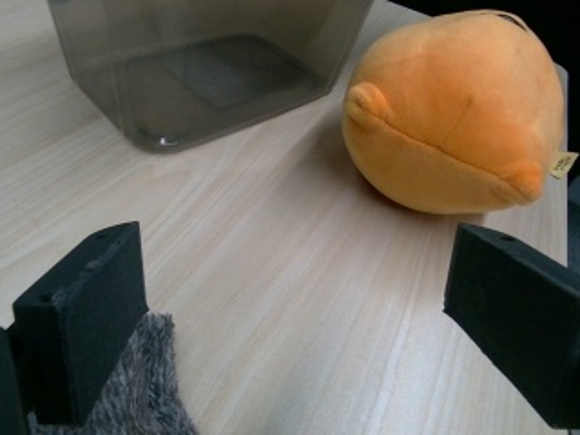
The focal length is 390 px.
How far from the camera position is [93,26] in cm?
20.1

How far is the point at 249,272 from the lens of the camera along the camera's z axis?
8.17 inches

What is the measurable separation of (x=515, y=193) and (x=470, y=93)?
54 millimetres

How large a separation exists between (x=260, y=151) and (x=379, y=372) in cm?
16.2

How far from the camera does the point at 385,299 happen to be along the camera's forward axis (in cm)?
21.5

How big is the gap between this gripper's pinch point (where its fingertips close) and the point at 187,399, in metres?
0.092

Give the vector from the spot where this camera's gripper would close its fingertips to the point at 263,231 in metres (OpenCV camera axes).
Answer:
(-0.017, 0.000, 0.115)

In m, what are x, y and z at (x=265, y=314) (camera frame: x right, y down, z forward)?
(-0.012, 0.048, 0.193)

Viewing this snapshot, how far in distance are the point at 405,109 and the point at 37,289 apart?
187 millimetres

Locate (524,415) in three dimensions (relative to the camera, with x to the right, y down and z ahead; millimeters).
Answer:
(107, 91, 188)

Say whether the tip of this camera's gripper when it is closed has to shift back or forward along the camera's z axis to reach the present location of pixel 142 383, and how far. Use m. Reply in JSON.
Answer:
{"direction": "forward", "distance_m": 0.034}

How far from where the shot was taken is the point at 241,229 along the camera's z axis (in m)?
0.226

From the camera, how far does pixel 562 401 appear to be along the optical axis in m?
0.072

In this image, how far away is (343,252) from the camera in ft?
0.756

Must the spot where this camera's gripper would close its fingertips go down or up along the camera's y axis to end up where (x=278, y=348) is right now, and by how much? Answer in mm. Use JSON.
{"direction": "down", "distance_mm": 54}

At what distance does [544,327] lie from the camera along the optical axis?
7.4 cm

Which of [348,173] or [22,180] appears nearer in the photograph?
[22,180]

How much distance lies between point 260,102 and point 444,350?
196 mm

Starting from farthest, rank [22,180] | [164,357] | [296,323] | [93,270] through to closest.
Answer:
[22,180]
[296,323]
[164,357]
[93,270]

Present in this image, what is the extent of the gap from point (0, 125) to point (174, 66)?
0.428ft

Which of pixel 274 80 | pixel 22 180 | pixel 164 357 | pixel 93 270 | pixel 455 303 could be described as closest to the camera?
pixel 93 270

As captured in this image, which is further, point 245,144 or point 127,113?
point 245,144

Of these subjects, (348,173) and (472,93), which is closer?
(472,93)

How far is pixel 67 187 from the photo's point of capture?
218 mm

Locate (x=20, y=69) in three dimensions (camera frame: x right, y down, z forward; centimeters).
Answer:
(-20.5, -11.3, 28.4)

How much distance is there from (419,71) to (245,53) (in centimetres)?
10.2

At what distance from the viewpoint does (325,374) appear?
7.09 inches
